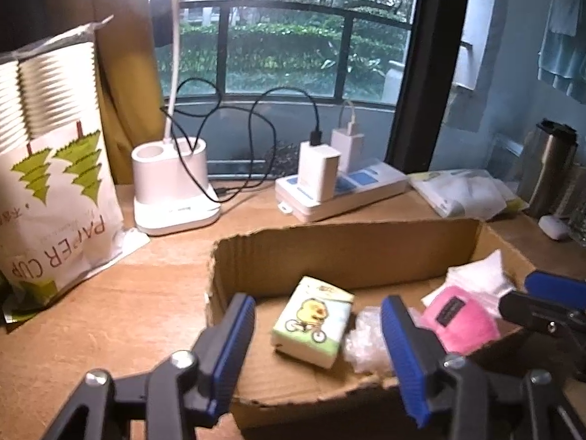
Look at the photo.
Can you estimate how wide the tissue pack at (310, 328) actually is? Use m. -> 0.045 m.
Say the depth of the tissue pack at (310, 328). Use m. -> 0.199 m.
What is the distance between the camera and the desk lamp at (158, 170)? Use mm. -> 300 mm.
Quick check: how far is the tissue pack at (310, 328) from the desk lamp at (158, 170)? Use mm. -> 236 mm.
